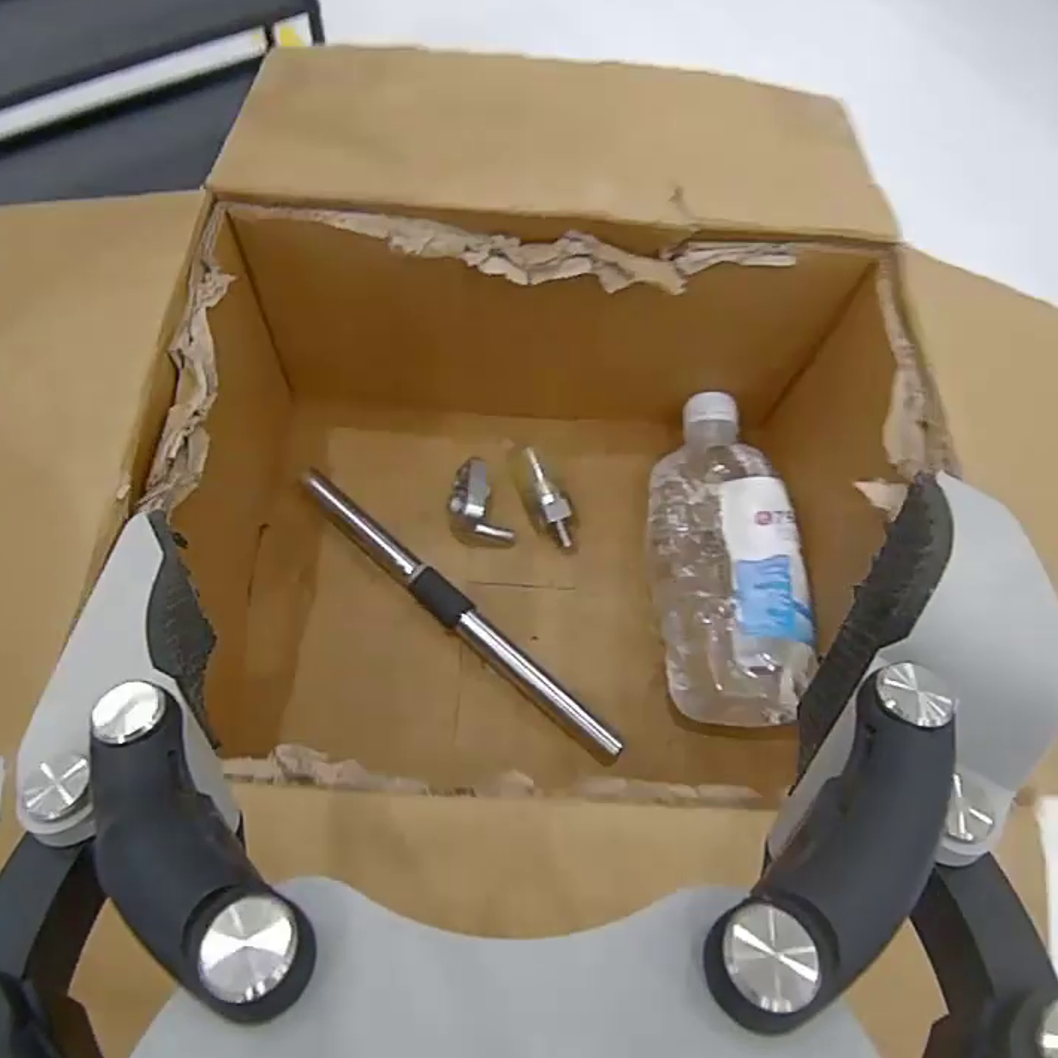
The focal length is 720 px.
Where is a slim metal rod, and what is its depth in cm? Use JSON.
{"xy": [459, 608], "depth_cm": 37.2}
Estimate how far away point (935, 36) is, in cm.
177.4
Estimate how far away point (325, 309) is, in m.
0.361
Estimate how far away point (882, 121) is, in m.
1.597
